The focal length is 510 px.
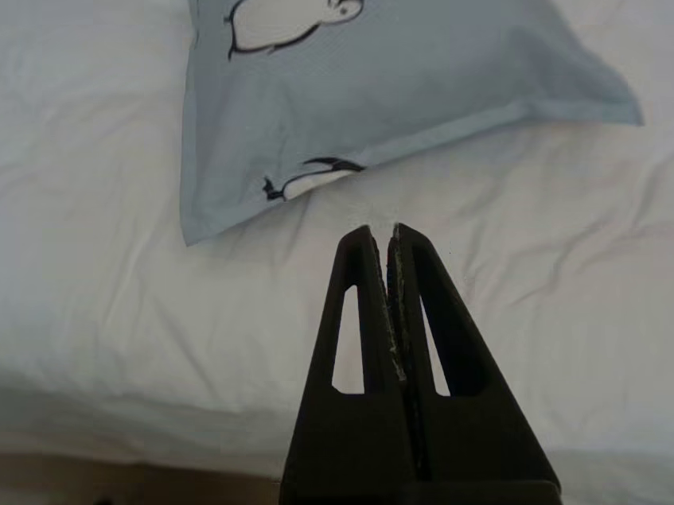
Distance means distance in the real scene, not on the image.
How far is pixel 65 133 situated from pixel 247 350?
300 millimetres

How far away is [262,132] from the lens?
402 millimetres

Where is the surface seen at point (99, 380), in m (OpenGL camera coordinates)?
(-0.198, -0.107, -0.430)

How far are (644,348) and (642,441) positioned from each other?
0.071 metres

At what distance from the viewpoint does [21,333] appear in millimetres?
441

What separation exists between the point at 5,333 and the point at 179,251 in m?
0.161

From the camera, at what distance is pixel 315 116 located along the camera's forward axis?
395 millimetres

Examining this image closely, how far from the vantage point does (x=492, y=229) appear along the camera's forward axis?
1.464ft

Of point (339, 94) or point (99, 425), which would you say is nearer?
point (339, 94)

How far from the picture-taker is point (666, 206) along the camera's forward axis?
448mm

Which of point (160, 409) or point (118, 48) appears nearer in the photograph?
point (160, 409)

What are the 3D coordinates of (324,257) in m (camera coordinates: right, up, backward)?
(-0.011, -0.004, -0.441)

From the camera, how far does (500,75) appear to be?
15.53 inches

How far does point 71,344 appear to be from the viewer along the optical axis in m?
0.434

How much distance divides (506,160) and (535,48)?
0.377ft

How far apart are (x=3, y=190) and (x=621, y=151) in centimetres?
58.4

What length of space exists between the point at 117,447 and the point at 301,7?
1.636ft

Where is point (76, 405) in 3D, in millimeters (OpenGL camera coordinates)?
(-235, -139, -466)

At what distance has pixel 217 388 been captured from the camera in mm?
415

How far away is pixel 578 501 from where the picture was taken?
1.480 ft

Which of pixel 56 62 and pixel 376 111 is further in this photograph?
pixel 56 62
